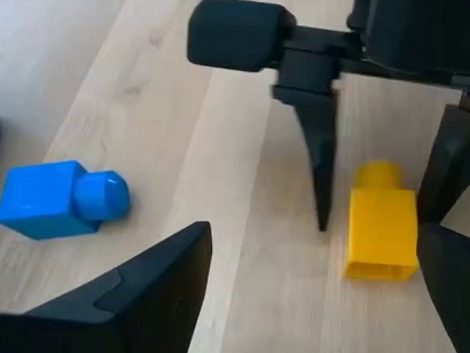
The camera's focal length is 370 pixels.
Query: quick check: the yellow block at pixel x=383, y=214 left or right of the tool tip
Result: Should be right.
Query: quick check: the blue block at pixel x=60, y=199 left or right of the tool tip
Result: Should be left.
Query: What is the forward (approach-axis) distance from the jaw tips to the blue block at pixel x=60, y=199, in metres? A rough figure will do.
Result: Still 0.08 m.
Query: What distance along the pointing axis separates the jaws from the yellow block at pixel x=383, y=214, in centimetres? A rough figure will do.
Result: Estimated 6 cm.
